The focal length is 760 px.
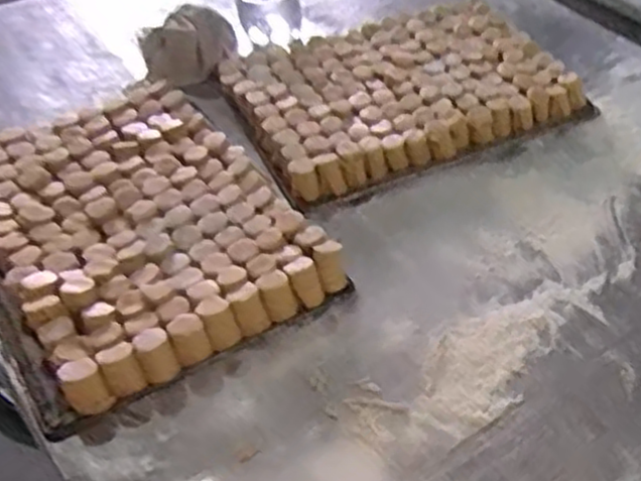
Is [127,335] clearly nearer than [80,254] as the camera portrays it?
Yes

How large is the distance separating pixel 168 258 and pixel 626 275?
509 mm

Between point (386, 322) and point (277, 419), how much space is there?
158 millimetres

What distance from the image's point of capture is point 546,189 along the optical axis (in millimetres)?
946

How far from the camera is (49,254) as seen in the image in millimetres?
899

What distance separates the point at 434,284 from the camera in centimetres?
84.8

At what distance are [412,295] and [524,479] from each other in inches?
9.96

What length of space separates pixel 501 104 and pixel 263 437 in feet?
1.824

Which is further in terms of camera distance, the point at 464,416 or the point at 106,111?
the point at 106,111

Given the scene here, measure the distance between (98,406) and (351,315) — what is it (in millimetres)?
259

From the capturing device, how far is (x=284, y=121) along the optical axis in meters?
1.031

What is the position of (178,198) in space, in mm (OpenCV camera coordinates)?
(-155, -46, 943)

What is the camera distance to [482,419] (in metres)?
0.714

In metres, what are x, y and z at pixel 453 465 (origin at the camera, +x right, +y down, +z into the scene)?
(0.122, 0.210, 0.684)

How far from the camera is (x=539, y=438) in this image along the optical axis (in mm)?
686

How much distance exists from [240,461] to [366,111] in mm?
507

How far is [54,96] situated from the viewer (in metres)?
1.201

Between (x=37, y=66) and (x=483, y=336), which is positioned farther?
(x=37, y=66)

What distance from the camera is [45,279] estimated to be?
859 millimetres

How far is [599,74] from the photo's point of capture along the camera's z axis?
1.095 meters

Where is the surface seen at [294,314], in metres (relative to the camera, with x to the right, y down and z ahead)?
(-0.024, 0.080, 0.834)

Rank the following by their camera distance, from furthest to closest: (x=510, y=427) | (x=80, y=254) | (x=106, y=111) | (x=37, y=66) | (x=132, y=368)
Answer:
(x=37, y=66) → (x=106, y=111) → (x=80, y=254) → (x=132, y=368) → (x=510, y=427)

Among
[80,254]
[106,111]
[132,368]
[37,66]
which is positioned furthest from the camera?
[37,66]
